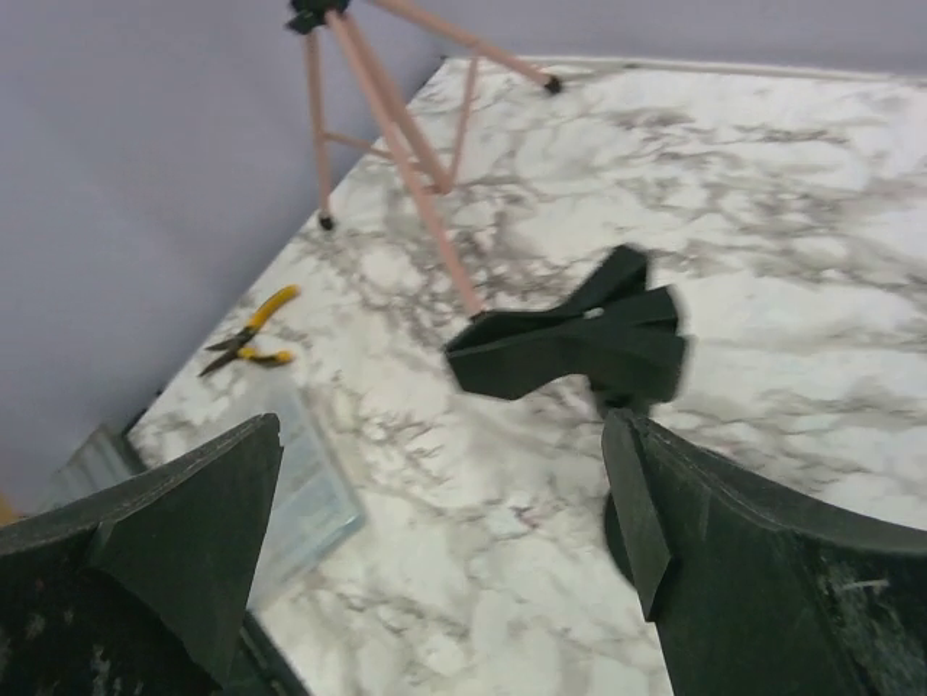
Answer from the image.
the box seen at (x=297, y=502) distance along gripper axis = 5.5 in.
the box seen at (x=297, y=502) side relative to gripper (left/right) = Left.
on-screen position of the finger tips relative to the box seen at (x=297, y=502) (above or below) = Above.
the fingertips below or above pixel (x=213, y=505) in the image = Above.
